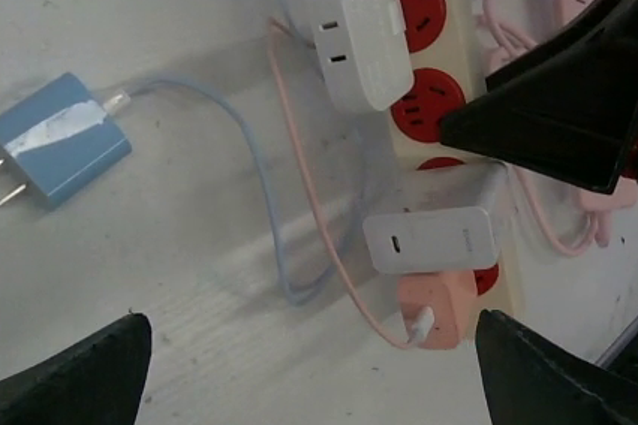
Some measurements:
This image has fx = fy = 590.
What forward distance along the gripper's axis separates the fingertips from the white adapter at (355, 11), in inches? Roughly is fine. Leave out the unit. 5
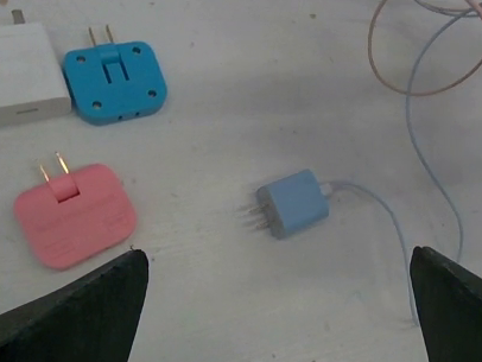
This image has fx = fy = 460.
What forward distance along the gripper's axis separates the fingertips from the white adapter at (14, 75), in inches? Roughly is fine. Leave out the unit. 6
